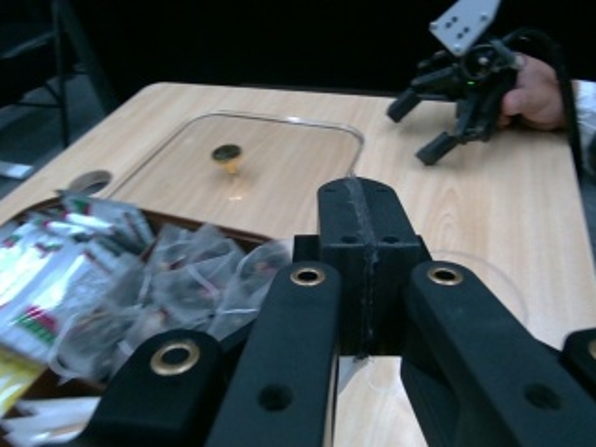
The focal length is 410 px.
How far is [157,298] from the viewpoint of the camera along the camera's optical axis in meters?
0.27

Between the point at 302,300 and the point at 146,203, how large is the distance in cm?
40.7

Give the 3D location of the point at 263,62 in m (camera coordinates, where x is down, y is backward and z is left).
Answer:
(-0.415, -1.048, 0.087)

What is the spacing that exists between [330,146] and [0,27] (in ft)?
7.36

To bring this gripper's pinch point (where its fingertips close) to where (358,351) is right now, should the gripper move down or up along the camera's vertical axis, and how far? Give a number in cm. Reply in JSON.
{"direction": "down", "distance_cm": 2.7}

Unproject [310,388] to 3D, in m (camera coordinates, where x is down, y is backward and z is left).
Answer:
(0.022, -0.053, -0.002)

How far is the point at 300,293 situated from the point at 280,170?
0.39 meters

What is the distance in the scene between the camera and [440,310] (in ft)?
0.22

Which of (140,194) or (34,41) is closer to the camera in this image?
(140,194)

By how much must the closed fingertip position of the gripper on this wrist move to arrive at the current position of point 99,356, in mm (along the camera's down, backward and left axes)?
(76, -134, 134)

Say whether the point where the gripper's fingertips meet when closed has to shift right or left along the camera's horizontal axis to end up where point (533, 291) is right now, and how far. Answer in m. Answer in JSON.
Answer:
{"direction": "right", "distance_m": 0.168}

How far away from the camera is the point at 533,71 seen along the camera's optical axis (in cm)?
40.2

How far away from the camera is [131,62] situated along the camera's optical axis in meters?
1.32

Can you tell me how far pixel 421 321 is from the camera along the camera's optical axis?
0.07 m

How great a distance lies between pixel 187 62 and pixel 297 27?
40.9cm

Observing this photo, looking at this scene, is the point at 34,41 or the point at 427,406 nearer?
the point at 427,406

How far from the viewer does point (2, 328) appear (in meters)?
0.26

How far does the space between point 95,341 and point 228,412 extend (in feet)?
0.77

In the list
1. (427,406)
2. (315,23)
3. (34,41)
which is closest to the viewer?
(427,406)

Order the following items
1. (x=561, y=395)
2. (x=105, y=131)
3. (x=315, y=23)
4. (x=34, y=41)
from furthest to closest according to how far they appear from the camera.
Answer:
(x=34, y=41), (x=315, y=23), (x=105, y=131), (x=561, y=395)

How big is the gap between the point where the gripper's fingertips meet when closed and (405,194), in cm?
30.7

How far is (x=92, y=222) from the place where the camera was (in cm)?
31.7

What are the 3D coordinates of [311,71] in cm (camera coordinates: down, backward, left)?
(-37.2, -98.9, -3.5)

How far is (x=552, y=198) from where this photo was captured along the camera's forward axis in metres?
0.37

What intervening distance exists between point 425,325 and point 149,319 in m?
0.22

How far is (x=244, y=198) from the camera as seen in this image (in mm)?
429

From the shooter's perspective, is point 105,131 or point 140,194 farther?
point 105,131
